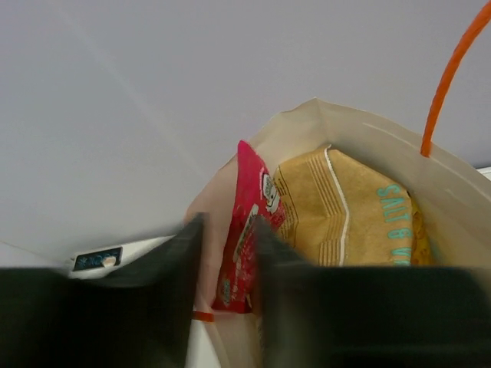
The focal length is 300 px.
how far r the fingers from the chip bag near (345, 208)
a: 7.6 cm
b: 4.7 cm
a: 7.6 cm
